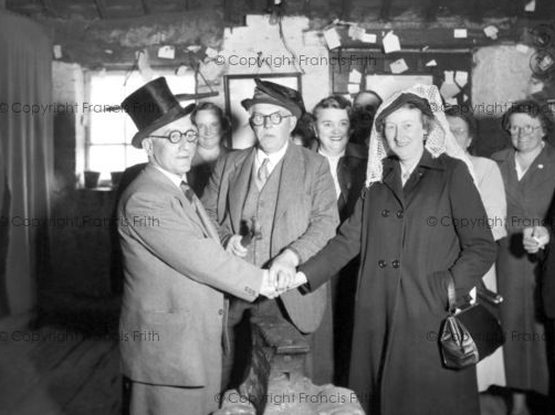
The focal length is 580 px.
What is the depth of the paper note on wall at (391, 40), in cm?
657.4
